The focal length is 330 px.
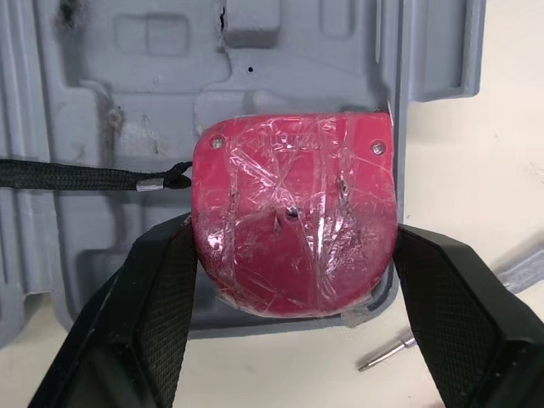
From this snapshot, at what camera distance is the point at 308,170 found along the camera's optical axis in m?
0.090

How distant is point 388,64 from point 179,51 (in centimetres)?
7.3

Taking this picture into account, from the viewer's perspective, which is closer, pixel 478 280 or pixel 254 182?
pixel 478 280

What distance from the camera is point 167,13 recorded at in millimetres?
113

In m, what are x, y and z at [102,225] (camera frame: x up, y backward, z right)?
(-0.006, -0.107, -0.055)

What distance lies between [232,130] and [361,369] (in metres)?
0.124

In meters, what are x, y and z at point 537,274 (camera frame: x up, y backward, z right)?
(-0.032, -0.150, 0.122)

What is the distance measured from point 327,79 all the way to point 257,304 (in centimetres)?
8.3

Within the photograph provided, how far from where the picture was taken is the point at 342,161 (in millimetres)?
91

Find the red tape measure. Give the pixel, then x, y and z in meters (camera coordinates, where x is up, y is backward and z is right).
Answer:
(293, 212), at (-0.002, -0.088, 0.006)

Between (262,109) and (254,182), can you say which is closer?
(254,182)

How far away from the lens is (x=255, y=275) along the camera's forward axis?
3.45 inches

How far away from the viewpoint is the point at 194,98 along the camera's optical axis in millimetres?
116

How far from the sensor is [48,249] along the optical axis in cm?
10.4

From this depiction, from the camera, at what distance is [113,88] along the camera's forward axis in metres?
0.113

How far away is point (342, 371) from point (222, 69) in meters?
0.137

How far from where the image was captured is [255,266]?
0.287ft

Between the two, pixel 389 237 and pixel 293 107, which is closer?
pixel 389 237
